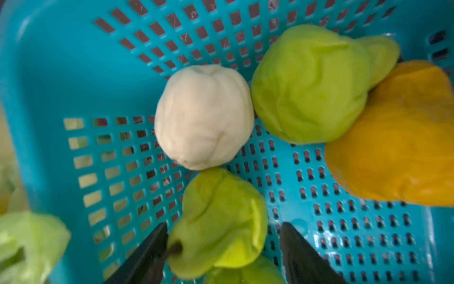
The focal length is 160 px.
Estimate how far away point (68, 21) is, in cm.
7.5
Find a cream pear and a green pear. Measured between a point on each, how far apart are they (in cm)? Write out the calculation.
Cream pear: pixel (203, 117), depth ≈ 9.0 cm
Green pear: pixel (218, 211), depth ≈ 9.9 cm
Gap in the image plane ≈ 5.4 cm
Depth gap = 9.9 − 9.0 = 0.9 cm
Total distance = √(gap in the image plane² + depth gap²) = √(5.4² + 0.9²) = 5.5 cm
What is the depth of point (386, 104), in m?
0.089
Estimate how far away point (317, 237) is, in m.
0.147
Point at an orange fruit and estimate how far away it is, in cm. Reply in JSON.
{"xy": [398, 137], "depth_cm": 7.7}
